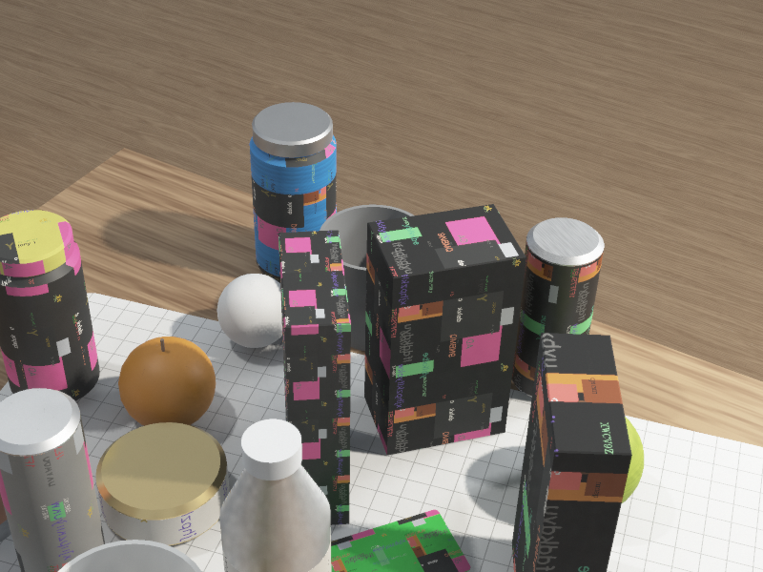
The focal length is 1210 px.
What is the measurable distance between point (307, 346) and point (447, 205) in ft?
4.992

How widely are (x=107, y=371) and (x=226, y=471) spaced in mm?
167

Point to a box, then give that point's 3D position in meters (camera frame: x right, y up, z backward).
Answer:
[441, 326], at (0.039, -0.026, -0.784)

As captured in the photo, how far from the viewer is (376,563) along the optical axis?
77.3cm

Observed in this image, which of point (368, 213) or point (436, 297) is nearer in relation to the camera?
point (436, 297)

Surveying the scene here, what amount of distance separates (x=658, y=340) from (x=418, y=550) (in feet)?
3.981

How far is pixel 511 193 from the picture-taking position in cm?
223.3

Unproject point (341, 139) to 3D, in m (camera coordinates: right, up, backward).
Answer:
(-0.077, 0.287, -2.365)

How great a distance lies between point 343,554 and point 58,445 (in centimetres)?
20.6

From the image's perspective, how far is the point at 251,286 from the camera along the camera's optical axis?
901mm

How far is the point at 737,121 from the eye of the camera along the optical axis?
245.0cm

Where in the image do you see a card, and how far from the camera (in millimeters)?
(401, 547), 783 millimeters

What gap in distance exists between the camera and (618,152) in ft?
7.713

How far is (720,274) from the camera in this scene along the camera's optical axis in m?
2.056

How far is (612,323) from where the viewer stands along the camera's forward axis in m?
1.949

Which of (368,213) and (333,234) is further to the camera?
(368,213)

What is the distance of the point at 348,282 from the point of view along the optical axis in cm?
88.2

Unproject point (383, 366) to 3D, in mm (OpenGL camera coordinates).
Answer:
(2, -54, -811)

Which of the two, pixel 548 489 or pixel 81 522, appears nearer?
pixel 548 489
